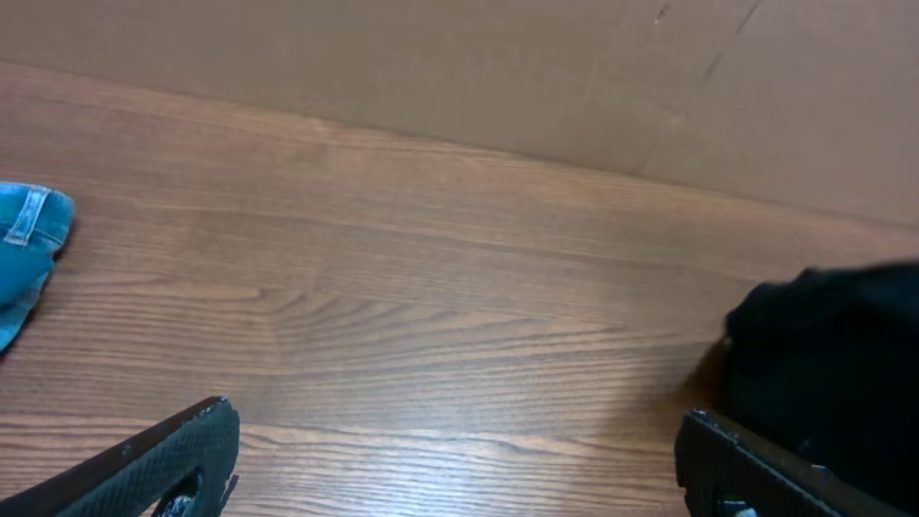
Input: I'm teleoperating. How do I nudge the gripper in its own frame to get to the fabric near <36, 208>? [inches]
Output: 13.1 to the left, 2.0 down, 10.7 forward
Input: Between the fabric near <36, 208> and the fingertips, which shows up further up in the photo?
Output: the fabric near <36, 208>
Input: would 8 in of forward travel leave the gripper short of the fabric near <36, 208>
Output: yes
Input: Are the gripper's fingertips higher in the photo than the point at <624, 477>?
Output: yes
